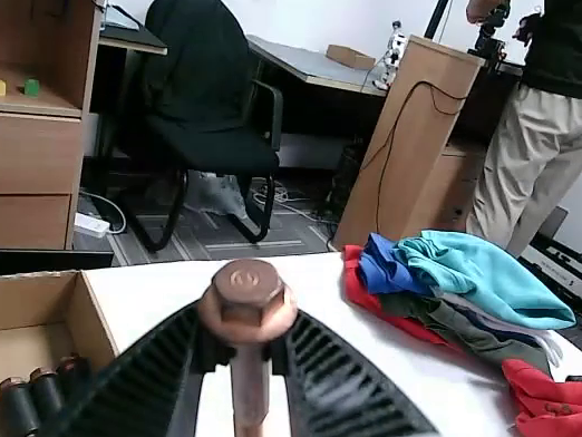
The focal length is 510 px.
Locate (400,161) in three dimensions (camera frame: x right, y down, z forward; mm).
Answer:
(366, -192, 1713)

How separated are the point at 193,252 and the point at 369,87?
0.842 meters

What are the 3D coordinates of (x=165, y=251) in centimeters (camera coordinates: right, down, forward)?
(-41.0, 10.8, 163.1)

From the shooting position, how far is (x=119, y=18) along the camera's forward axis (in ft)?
4.891

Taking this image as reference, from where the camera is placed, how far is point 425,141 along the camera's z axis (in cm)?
163.8

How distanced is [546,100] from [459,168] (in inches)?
13.27

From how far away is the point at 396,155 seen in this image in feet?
5.682

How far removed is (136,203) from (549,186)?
4.583ft

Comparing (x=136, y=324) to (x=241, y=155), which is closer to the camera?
(x=136, y=324)

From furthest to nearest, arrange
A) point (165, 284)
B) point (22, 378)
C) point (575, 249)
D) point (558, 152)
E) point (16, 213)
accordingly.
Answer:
point (575, 249), point (558, 152), point (16, 213), point (165, 284), point (22, 378)

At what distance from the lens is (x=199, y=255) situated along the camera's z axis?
1.680 metres

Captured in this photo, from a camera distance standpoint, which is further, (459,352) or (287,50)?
(287,50)

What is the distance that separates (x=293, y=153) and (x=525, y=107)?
106.8cm

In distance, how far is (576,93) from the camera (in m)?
1.435

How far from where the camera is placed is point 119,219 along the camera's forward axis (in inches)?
65.47

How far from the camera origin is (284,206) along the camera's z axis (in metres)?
2.226

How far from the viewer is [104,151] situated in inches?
64.44

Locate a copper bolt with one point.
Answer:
[245,323]
